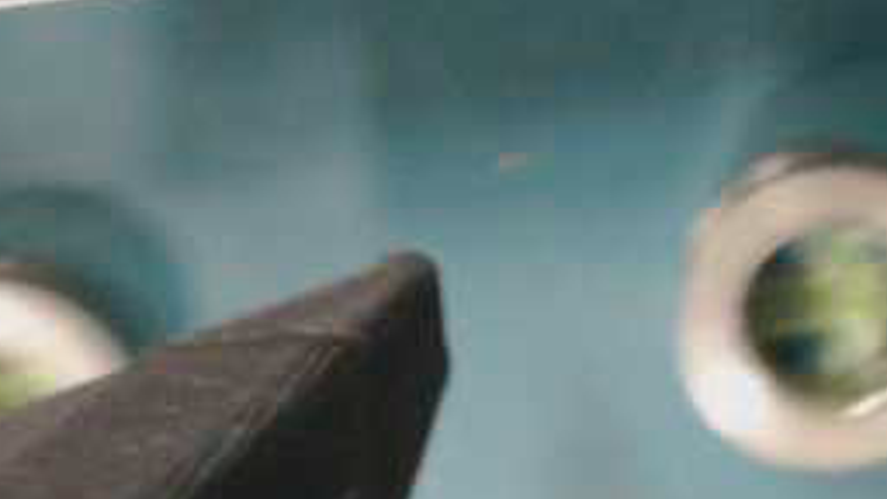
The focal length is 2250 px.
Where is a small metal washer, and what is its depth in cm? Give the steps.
Pixel: (795, 199)
Edges: (820, 471), (848, 160)
Apparent span = √((848 − 820)² + (471 − 160)²) = 312 px
Actual span ≈ 2.7 cm
Distance = focal length × actual span ÷ apparent span = 2250 × 2.7 ÷ 312 = 19.5 cm
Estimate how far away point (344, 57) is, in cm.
18.6
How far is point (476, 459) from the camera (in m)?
0.19
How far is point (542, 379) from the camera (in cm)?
19.3
